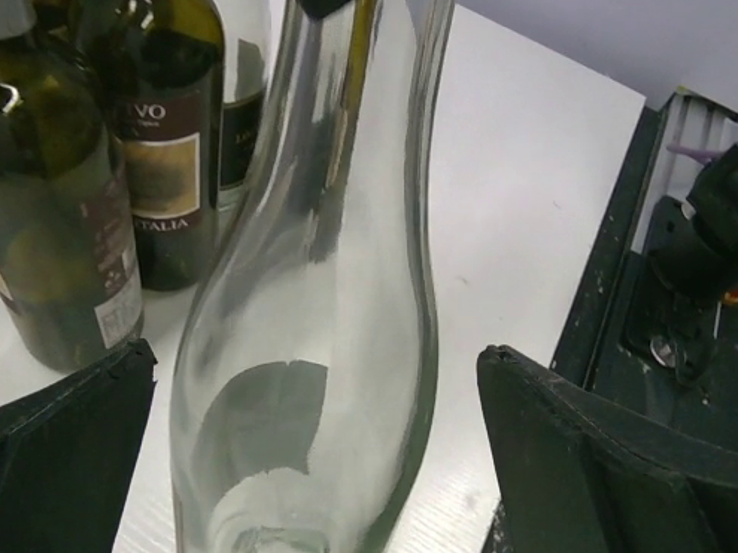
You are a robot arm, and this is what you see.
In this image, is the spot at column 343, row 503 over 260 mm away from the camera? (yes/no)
No
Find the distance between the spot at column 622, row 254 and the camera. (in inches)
Approx. 21.2 in
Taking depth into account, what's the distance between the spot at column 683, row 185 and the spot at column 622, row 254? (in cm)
Approx. 14.1 cm
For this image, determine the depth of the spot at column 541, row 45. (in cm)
Approx. 71.4 cm
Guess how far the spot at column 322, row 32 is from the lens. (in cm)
Approx. 10.0 cm
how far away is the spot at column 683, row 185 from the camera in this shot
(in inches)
Approx. 24.2 in
